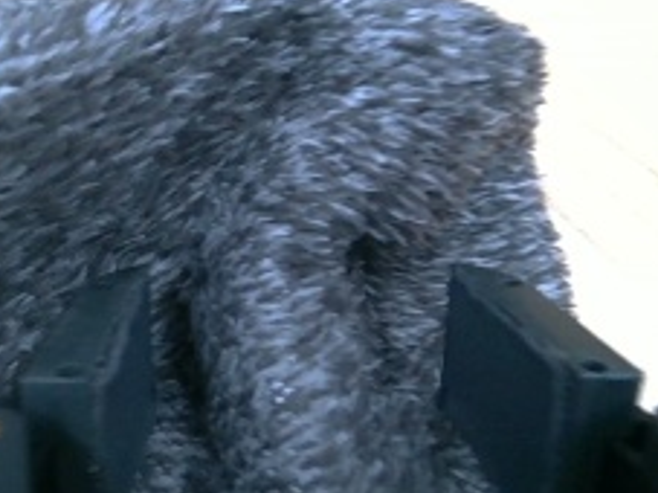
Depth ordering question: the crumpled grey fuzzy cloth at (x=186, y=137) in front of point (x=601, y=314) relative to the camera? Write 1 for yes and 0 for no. 1
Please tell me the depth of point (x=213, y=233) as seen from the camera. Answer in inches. 3.7 in, roughly.
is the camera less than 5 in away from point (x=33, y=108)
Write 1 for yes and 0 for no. 1
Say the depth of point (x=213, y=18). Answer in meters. I'd estimate 0.085 m.
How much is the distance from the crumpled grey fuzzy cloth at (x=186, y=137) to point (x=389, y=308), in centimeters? About 4.6 cm, straight-line.
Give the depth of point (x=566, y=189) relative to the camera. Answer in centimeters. Somewhere near 16.0 cm.
